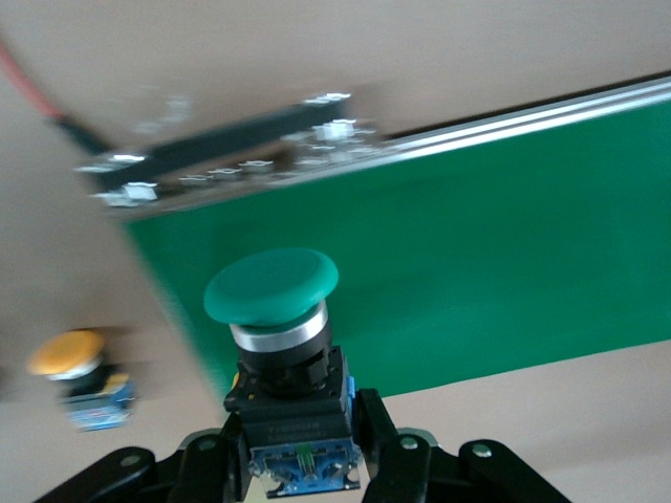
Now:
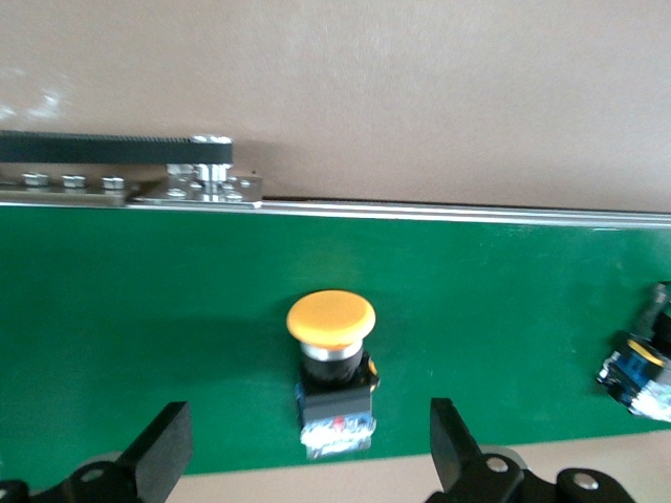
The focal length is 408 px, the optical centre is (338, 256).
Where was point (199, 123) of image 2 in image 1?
[308, 83]
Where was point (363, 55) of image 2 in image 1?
out of view
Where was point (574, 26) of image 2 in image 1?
out of view
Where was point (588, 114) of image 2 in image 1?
out of view
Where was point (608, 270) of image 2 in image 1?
out of view
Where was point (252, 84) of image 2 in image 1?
[347, 27]
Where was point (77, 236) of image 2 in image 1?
[243, 219]
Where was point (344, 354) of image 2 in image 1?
moved
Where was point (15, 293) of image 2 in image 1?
[209, 276]
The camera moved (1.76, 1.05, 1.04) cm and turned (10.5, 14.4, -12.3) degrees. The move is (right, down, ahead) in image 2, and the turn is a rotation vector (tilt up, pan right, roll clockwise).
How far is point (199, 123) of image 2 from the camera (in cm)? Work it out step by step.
Match in image 1: (308, 83)
Lens distortion: small
Corrected for the turn = (308, 83) rotated by (-10.5, -14.4, 12.3) degrees = (236, 147)
Parallax in x = 236 − 199 = 37 px
Pixels from centre = 236 − 338 = -102 px
Depth = (focal length × move right − pixels from centre × move ahead) ÷ parallax = (408 × 1.76 − (-102) × 1.04) ÷ 37 = (718.08 − (-106.08)) ÷ 37 = 824.16 ÷ 37 = 22.3 cm
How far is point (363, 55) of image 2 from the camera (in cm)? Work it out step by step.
Match in image 1: out of view, so can't triangulate
Depth by eye ≈ 22.5 cm
